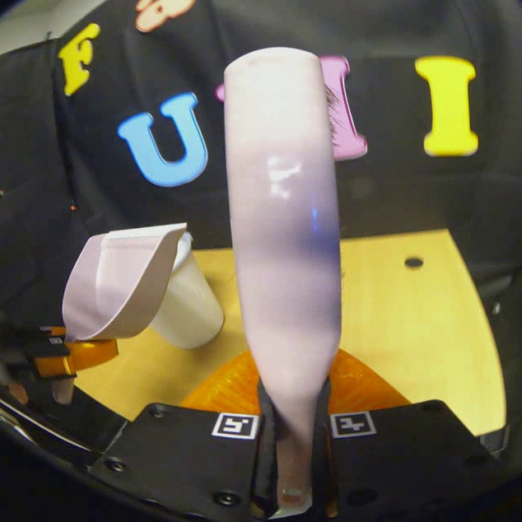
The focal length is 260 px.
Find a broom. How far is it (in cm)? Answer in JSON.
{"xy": [281, 243], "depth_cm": 7.8}
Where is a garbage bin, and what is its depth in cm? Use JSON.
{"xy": [188, 303], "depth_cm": 48.1}
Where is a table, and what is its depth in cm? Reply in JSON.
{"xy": [417, 325], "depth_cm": 46.4}
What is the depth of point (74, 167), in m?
0.826
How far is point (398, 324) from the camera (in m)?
0.482
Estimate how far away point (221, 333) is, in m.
0.558
